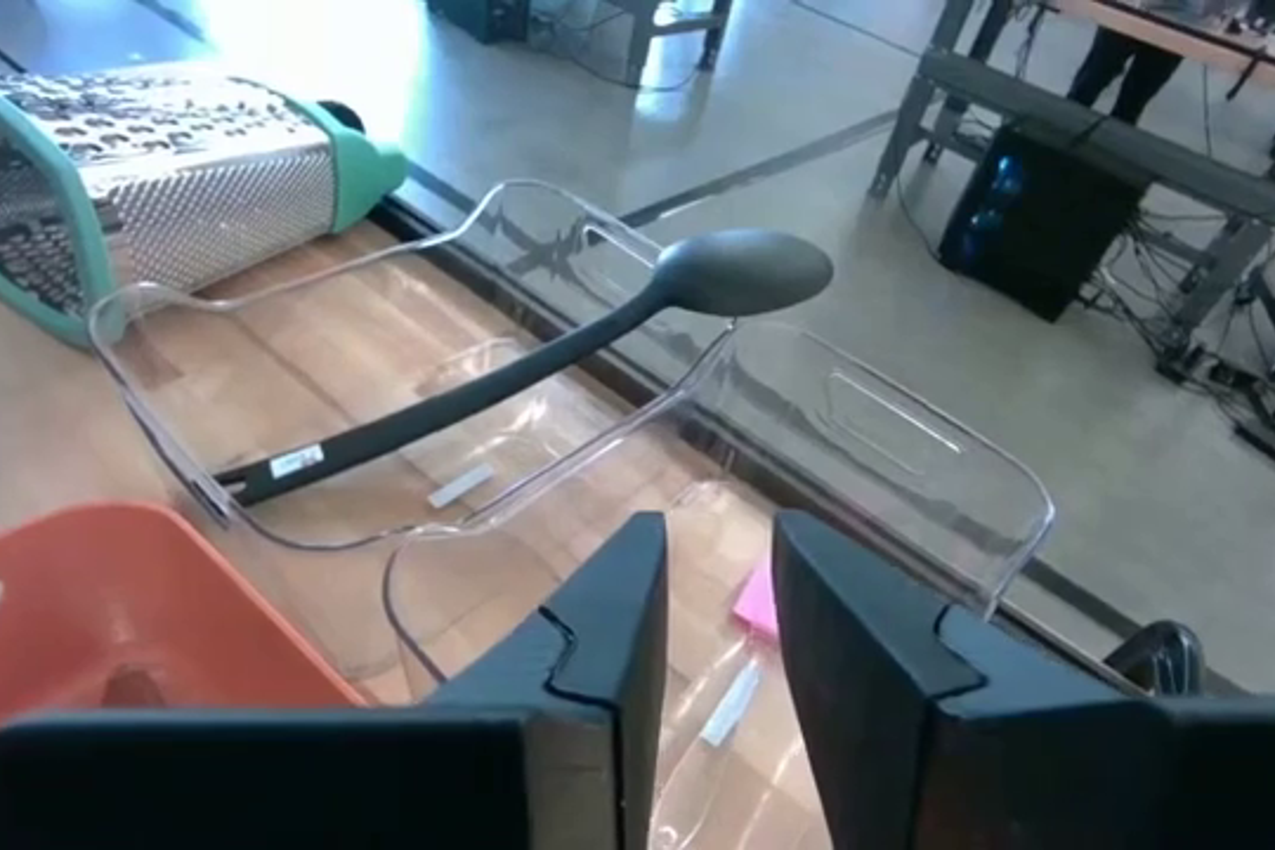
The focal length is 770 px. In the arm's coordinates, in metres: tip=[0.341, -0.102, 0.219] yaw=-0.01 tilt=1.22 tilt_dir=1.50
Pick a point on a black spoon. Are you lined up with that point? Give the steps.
Black spoon: at (615, 319)
Going straight down, the gripper lands: below the picture
Error right in the picture ≈ -0.013 m
Error up in the picture ≈ 0.265 m
Picture right, in the arm's axes = (cos(yaw), sin(yaw)) = (cos(-0.01), sin(-0.01)) = (1.000, -0.010)
Picture up, in the arm's axes = (-sin(yaw), cos(yaw)) = (0.010, 1.000)
Move = error right × picture right + error up × picture up = -0.013 × (1.000, -0.010) + 0.265 × (0.010, 1.000) = (-0.010, 0.265) m
New position = tip + move = (0.341, -0.102) + (-0.010, 0.265) = (0.331, 0.163) m
Length of the move = √((-0.010)² + 0.265²) = 0.265 m
Lined up (within 0.02 m)? 0.265 ≥ 0.02, so no
